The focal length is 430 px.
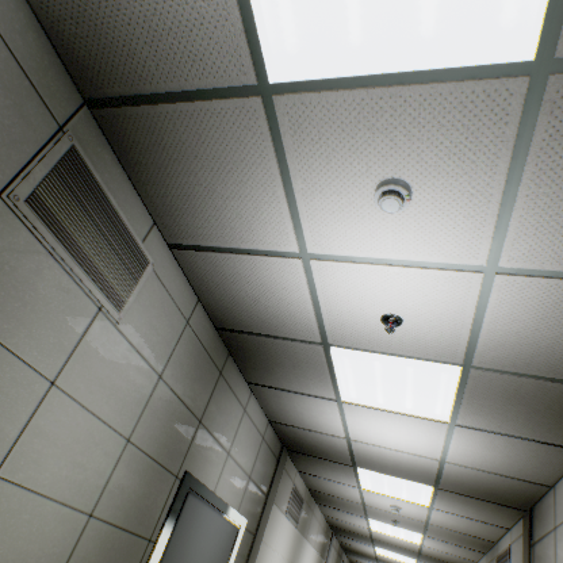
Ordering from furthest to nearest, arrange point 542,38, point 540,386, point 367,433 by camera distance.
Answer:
1. point 367,433
2. point 540,386
3. point 542,38

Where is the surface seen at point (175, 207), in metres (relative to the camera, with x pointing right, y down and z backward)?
(-0.65, -0.43, -2.65)

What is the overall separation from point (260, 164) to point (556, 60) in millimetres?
1217

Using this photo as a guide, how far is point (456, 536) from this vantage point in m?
6.76

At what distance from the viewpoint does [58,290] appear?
2164 millimetres

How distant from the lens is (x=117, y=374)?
8.55ft

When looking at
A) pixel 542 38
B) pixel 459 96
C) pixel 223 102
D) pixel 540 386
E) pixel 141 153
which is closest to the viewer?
pixel 542 38

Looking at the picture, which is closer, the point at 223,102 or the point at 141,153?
the point at 223,102

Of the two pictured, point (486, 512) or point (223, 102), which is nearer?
point (223, 102)

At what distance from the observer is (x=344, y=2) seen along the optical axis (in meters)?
1.59

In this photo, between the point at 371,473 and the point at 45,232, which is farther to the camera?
the point at 371,473

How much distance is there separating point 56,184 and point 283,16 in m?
1.27

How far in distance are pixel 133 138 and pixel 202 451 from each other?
8.70ft

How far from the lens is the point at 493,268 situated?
2.30 meters

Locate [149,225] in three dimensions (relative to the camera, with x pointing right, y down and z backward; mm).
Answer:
(-858, -347, -2808)

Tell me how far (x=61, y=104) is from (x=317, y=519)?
28.5 feet

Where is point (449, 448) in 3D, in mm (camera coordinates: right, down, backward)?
(1638, 1652, -4169)

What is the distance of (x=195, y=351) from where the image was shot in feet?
11.4

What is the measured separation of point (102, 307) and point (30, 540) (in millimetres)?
1277

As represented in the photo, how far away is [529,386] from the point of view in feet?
9.74

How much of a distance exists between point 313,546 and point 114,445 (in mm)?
7409

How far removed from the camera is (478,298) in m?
2.49

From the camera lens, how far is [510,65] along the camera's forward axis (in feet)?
5.24
